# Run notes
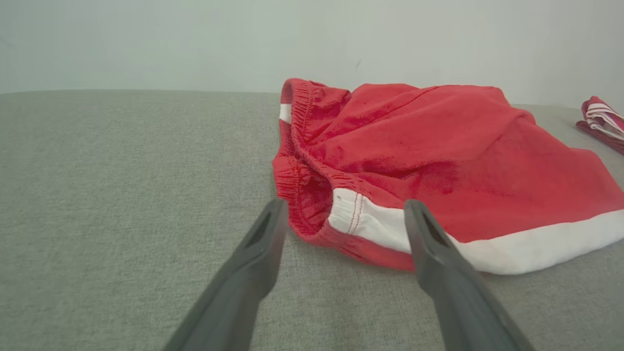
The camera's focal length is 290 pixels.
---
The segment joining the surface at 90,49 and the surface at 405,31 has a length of 557 mm.
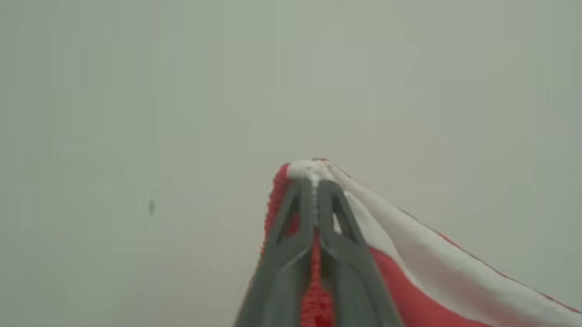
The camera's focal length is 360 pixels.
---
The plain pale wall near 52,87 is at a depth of 244 mm.
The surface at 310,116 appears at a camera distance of 328 mm.
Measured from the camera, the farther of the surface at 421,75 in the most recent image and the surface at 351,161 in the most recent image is the surface at 421,75 in the most recent image.
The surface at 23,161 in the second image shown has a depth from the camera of 235 mm.
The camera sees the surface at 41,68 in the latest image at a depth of 242 mm.
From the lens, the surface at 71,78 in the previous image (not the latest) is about 530 mm away.
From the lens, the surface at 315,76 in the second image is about 331 mm away.
